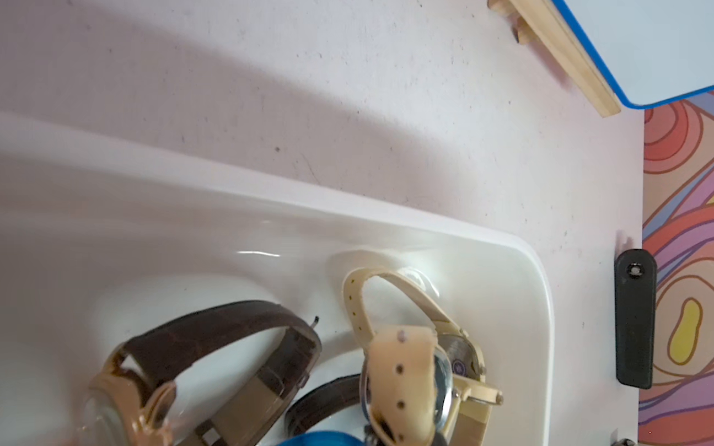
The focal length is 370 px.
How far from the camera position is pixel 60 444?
0.116 meters

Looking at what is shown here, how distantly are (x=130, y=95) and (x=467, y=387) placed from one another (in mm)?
156

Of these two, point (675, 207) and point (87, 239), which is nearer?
point (87, 239)

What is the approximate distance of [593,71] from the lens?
246mm

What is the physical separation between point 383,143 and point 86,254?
0.407 ft

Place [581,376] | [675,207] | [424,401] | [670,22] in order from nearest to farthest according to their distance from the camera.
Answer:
[424,401] < [670,22] < [581,376] < [675,207]

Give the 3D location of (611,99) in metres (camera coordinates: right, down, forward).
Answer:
(0.197, -0.089, 0.266)

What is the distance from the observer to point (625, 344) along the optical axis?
39.8 centimetres

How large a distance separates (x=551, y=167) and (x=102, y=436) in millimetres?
320

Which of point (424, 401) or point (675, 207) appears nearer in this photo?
point (424, 401)

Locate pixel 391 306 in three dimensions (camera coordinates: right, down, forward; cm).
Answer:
(1.9, 4.1, 18.8)

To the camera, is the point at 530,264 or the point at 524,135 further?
the point at 524,135

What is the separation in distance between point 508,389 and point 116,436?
165 mm

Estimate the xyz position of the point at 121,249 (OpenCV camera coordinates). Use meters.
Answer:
(-0.070, 0.008, 0.123)

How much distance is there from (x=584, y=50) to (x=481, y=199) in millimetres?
124

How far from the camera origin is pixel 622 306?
396 mm

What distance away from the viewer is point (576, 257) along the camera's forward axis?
0.337 m

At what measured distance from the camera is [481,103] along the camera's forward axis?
239 mm

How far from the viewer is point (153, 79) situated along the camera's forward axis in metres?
0.129

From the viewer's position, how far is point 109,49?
0.404ft

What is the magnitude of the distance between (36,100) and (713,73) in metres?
0.377

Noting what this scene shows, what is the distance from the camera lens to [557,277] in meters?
0.312

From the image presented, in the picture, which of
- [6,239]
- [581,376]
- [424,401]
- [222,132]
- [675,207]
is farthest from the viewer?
[675,207]
